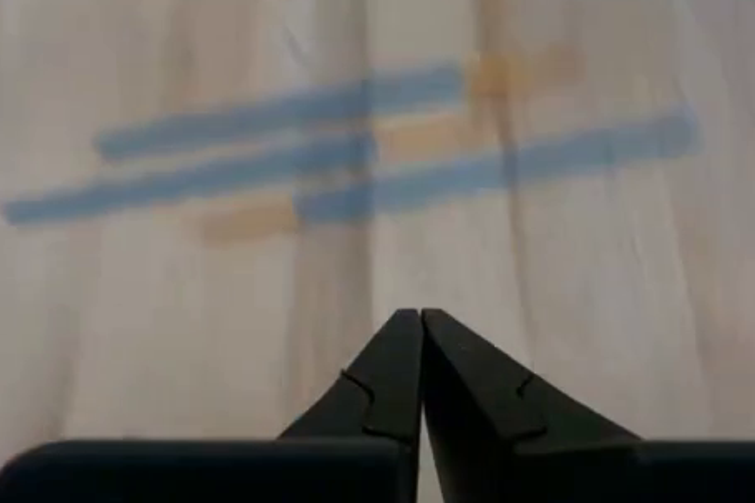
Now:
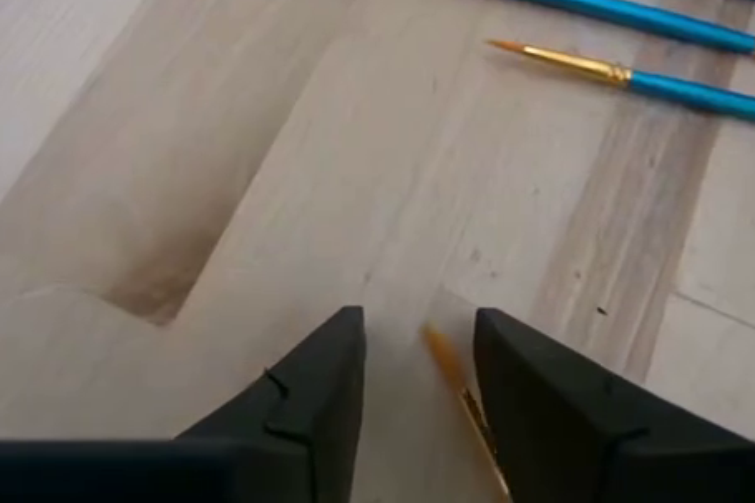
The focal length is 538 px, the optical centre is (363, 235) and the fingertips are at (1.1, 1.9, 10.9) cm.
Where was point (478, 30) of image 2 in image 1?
[189, 222]
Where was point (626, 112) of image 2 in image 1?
[304, 240]
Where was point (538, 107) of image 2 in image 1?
[246, 259]
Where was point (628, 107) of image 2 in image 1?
[304, 237]
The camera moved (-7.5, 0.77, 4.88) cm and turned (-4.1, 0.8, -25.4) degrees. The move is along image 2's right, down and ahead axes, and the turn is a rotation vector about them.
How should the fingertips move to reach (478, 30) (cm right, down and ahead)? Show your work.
Match in image 1: (189, 222)
Lens distortion: small
Without the rotation = (189, 222) rotated by (4.1, -0.8, 25.4) degrees = (210, 108)
Shift in x = 210 - 478 = -268 px
Pixels from centre = 210 - 363 = -153 px
Depth = (focal length · move right - pixels from centre · move ahead) / shift = (538 · (-7.5) - (-153) · 4.88) / (-268) = (-4035 - (-746.64)) / (-268) = -3288.36 / (-268) = 12.3 cm
Right of the camera = (x - centre x) · depth / focal length = (478 - 363) · 12.3 / 538 = 2.6 cm
Down from the camera = (y - centre y) · depth / focal length = (30 - 235) · 12.3 / 538 = -4.7 cm
From the fingertips = (right, down, depth) - fingertips = (2.6, -4.7, 12.3) - (1.1, 1.9, 10.9) = (1.5, -6.6, 1.4) cm
If I closed now, would that point be between the fingertips? no
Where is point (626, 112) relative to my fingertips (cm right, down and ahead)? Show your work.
Match in image 1: (304, 240)
Lens distortion: small
Without the rotation = (304, 240) rotated by (4.1, -0.8, 25.4) degrees = (308, 175)
Shift in x = 308 - 626 = -318 px
Pixels from centre = 308 - 363 = -55 px
Depth = (focal length · move right - pixels from centre · move ahead) / shift = (538 · (-7.5) - (-55) · 4.88) / (-318) = (-4035 - (-268.4)) / (-318) = -3766.6 / (-318) = 11.8 cm
Right of the camera = (x - centre x) · depth / focal length = (626 - 363) · 11.8 / 538 = 5.8 cm
Down from the camera = (y - centre y) · depth / focal length = (112 - 235) · 11.8 / 538 = -2.7 cm
From the fingertips = (right, down, depth) - fingertips = (5.8, -2.7, 11.8) - (1.1, 1.9, 10.9) = (4.7, -4.6, 0.9) cm
If I closed now, would that point be between the fingertips? no
